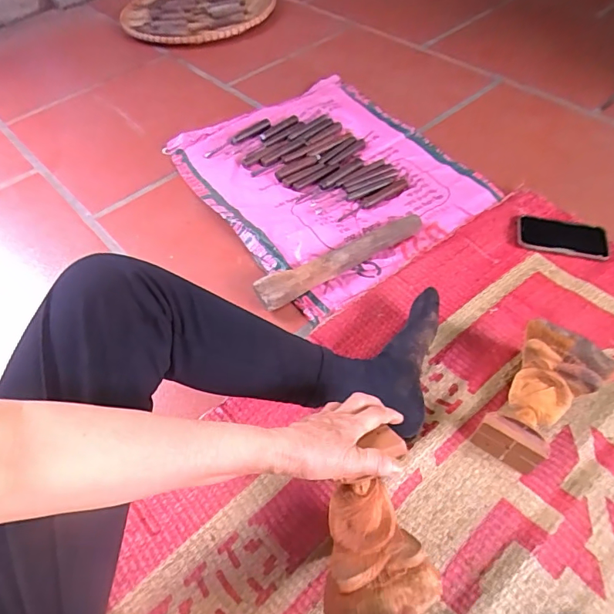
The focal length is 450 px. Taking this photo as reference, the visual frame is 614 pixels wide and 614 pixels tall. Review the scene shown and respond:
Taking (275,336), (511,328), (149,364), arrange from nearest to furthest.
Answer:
(149,364) → (275,336) → (511,328)

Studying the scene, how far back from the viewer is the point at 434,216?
0.839 m

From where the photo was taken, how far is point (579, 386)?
1.860 ft

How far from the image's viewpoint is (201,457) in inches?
14.19

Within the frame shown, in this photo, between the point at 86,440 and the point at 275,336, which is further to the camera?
the point at 275,336

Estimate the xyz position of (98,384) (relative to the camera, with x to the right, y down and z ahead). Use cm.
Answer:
(-20.0, 7.4, 43.3)

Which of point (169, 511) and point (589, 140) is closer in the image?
point (169, 511)

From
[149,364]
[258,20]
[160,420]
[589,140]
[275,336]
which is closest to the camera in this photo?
[160,420]

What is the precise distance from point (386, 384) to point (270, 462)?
24.0 centimetres

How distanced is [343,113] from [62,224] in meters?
0.650

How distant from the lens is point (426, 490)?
0.567 metres

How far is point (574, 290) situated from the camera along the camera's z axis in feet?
2.353

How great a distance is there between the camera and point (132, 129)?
1.064 meters

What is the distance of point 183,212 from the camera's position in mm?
909

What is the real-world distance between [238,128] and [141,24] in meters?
0.640

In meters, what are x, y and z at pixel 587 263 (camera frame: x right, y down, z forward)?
(0.461, -0.072, 0.744)

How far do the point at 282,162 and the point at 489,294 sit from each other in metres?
0.504

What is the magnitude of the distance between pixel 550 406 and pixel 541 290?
0.729ft

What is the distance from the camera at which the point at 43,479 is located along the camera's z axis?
0.308 meters

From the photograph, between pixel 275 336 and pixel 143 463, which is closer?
pixel 143 463

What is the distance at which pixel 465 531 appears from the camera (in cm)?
53.9

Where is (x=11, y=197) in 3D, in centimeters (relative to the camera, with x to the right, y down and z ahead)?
(-62.2, -23.0, 95.3)

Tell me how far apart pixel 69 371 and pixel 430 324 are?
44.2 cm
